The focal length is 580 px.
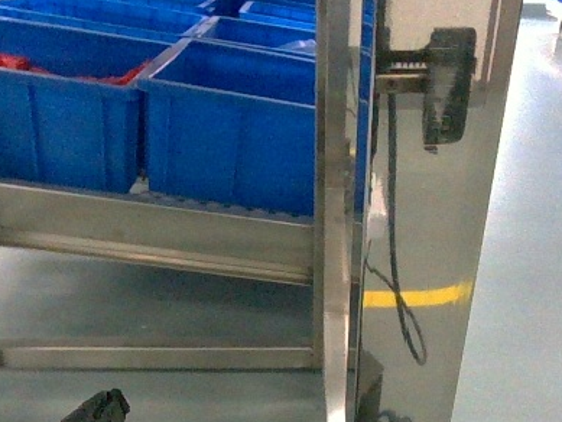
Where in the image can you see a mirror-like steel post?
(408, 281)

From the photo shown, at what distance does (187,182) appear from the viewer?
2.963ft

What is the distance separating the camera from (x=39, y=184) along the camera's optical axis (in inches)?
34.12

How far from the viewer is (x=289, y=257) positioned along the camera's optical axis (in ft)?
2.897

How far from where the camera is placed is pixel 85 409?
9.2cm

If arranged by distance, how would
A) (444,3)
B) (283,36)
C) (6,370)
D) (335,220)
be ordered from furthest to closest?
(283,36) → (6,370) → (335,220) → (444,3)

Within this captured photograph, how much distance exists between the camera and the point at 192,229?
86.8 centimetres

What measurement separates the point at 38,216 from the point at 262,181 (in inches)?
13.19

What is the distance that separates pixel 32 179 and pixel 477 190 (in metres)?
0.850

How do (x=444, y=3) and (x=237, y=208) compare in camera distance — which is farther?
(x=237, y=208)

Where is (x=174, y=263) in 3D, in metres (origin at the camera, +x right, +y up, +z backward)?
(-0.166, -0.083, -0.899)

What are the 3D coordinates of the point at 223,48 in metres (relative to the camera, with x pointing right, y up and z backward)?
(-0.109, 0.304, -1.140)

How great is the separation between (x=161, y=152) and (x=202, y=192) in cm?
8.7

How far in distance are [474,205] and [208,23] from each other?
133.1cm

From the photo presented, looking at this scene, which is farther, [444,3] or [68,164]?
[68,164]

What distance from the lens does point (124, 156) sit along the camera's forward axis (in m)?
0.880

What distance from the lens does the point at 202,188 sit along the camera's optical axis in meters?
0.908

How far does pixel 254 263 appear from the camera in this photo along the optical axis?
89.0 cm
